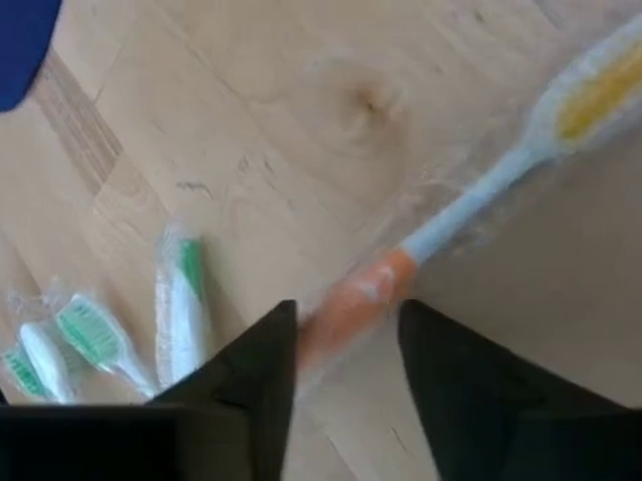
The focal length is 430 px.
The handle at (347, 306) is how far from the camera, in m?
About 0.106 m.
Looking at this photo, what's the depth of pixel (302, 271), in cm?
About 11.6 cm.
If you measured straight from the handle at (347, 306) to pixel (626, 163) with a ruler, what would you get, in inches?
About 2.5 in.
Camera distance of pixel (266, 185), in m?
About 0.116 m.
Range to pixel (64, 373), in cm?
About 17.0 cm.
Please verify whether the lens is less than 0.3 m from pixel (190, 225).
Yes.
